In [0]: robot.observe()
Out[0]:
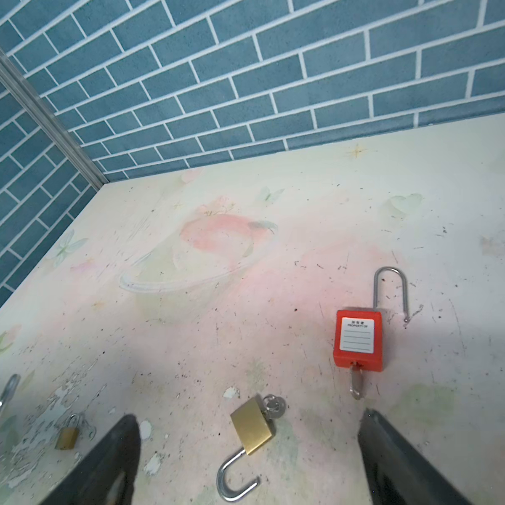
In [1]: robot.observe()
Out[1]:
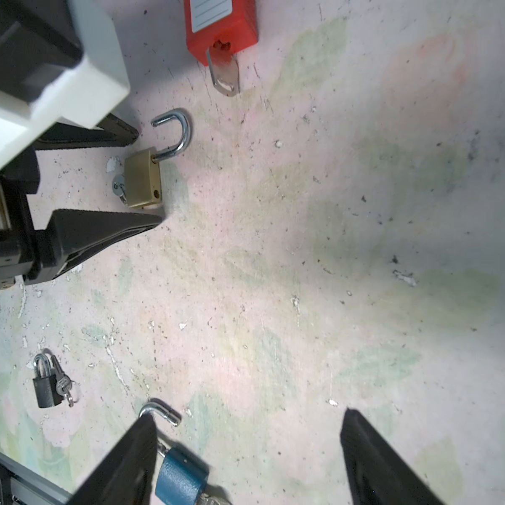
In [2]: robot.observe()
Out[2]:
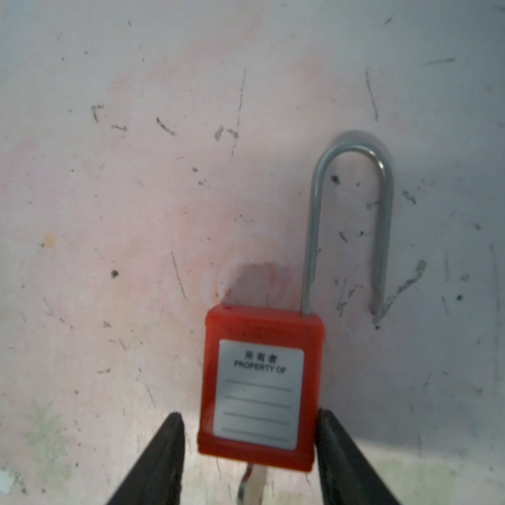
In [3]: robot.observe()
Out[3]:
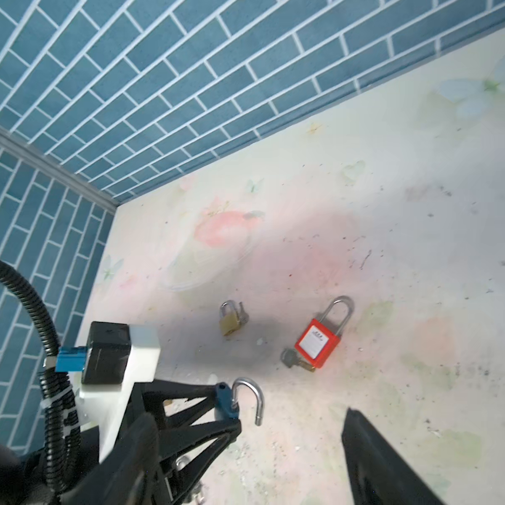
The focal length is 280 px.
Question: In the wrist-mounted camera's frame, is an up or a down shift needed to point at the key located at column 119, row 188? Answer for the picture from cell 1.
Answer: Up

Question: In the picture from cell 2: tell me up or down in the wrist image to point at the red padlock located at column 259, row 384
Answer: Up

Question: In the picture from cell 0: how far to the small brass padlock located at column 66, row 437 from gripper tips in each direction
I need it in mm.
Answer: 200 mm to the left; 219 mm down; 144 mm forward

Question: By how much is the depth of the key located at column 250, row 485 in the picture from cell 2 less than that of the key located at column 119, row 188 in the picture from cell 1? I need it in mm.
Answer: 113 mm

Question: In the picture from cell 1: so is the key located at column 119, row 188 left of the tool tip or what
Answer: Yes

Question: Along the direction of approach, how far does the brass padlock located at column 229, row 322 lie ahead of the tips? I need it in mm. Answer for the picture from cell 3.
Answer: Around 316 mm

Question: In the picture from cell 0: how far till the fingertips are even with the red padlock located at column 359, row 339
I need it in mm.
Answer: Around 132 mm

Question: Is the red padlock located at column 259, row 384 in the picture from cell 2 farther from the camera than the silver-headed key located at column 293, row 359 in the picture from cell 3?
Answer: No

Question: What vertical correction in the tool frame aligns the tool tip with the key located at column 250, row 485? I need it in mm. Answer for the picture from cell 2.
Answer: 37 mm down

